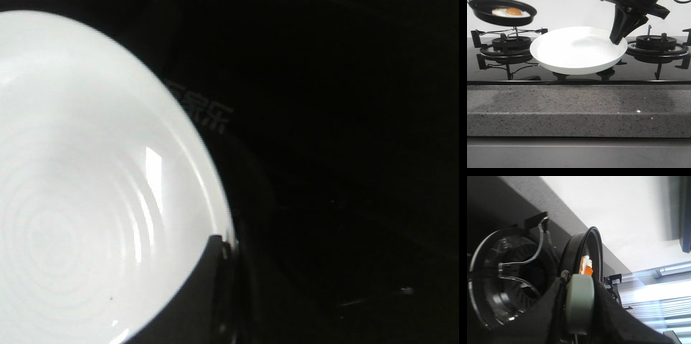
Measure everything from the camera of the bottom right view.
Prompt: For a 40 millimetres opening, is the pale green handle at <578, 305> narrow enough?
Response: yes

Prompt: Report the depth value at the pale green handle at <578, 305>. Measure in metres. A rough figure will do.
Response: 0.10 metres

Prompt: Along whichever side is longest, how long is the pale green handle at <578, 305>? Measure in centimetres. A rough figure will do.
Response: 4 centimetres

